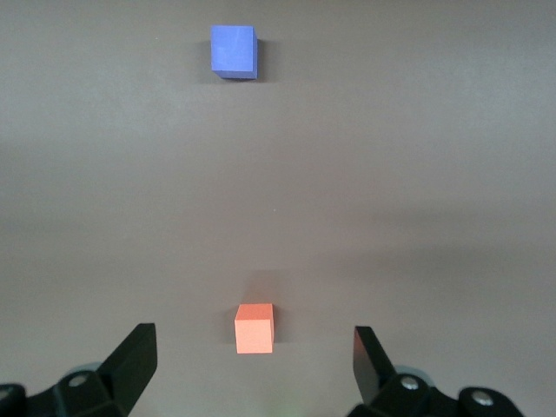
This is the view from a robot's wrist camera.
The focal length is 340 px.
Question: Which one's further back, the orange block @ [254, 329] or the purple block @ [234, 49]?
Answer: orange block

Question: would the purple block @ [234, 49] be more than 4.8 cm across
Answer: yes

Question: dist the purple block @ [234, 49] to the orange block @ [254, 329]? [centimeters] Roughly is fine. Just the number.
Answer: 43

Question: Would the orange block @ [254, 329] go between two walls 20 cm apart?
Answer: yes

